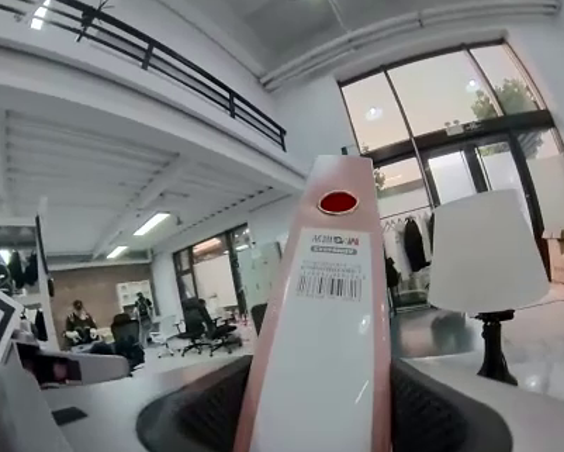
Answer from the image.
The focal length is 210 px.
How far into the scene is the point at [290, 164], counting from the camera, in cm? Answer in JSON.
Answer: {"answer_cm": 330.9}
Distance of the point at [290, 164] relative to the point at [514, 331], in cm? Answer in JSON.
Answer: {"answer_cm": 358.2}
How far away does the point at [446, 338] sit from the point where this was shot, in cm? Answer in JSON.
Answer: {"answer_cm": 159.0}
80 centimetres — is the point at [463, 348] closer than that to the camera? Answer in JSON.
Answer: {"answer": false}
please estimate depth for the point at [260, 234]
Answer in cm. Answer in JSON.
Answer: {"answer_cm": 421.8}
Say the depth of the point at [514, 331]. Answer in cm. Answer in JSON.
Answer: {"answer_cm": 112.9}
